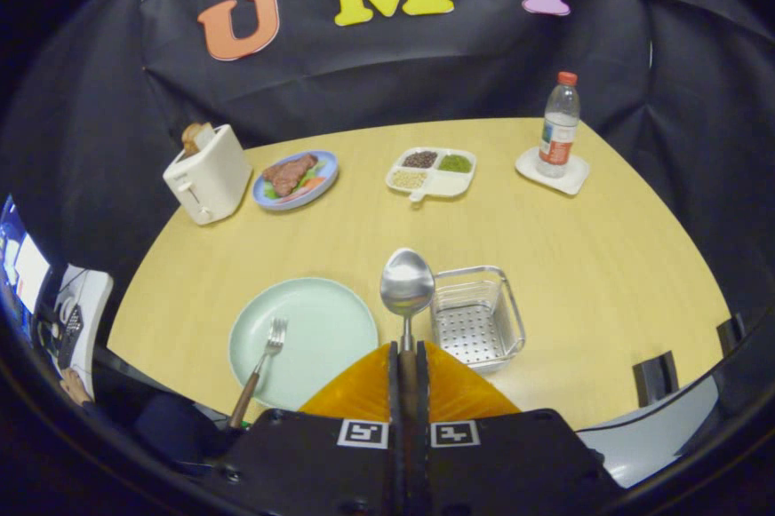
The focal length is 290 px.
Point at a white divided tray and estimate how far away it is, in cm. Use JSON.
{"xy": [443, 185], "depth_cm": 49.6}
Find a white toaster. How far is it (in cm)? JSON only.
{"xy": [207, 178], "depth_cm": 43.1}
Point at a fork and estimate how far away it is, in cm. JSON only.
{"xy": [278, 329], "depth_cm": 31.3}
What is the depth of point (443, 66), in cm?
73.4
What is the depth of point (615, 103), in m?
0.764
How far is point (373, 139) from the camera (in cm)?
70.7
